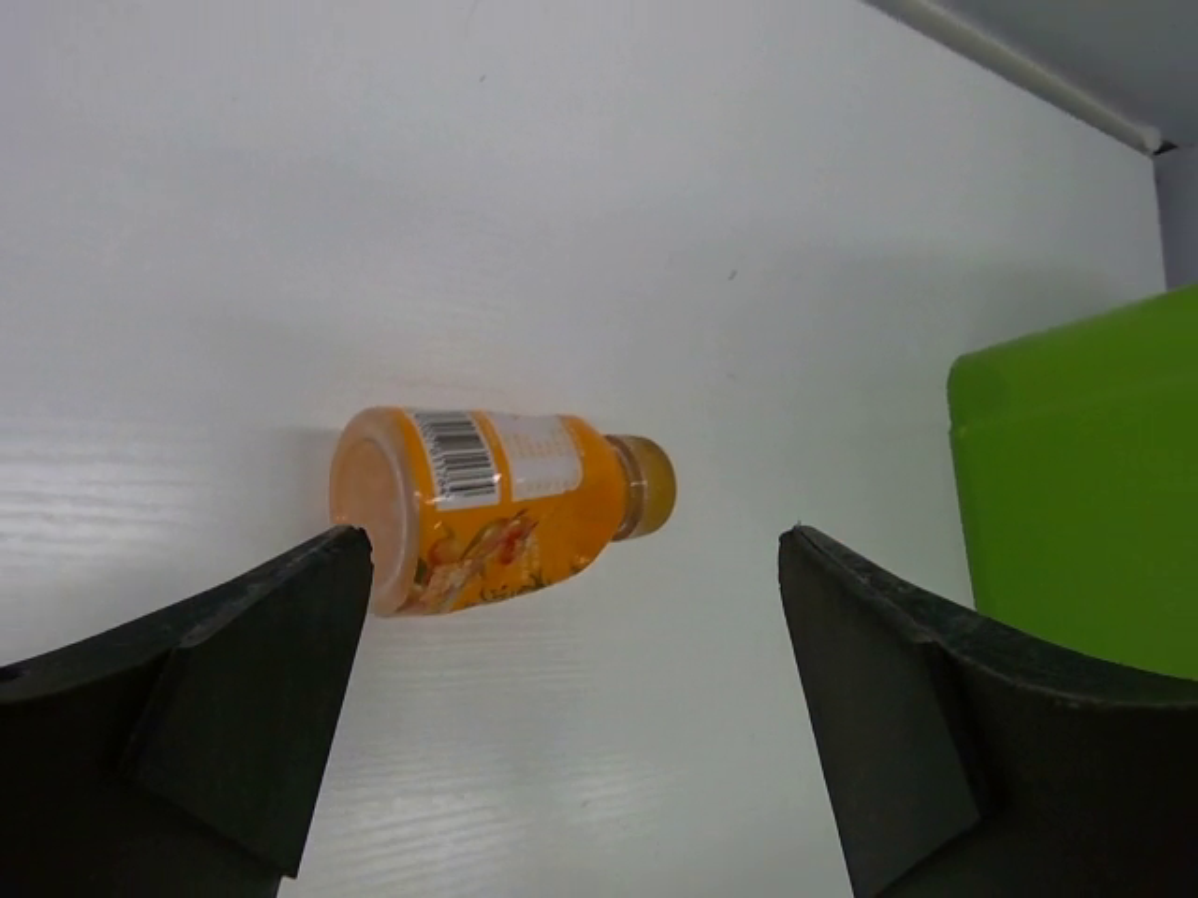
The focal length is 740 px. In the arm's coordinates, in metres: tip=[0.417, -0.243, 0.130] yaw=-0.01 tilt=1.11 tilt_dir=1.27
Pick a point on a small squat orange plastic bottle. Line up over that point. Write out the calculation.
Small squat orange plastic bottle: pixel (483, 506)
Where the gripper would land: (467, 546)
Gap right in the image ≈ 0.004 m
Gap up in the image ≈ 0.012 m
Image right, in the arm's axes = (cos(yaw), sin(yaw)) = (cos(-0.01), sin(-0.01)) = (1.000, -0.010)
Image up, in the arm's axes = (-sin(yaw), cos(yaw)) = (0.010, 1.000)
Move = gap right * image right + gap up * image up = 0.004 * (1.000, -0.010) + 0.012 * (0.010, 1.000) = (0.004, 0.012) m
Goal = tip + move = (0.417, -0.243) + (0.004, 0.012) = (0.421, -0.231) m
Distance to move = sqrt(0.004^2 + 0.012^2) = 0.013 m
Lined up to begin with (within 0.02 m)? 0.013 < 0.02, so yes
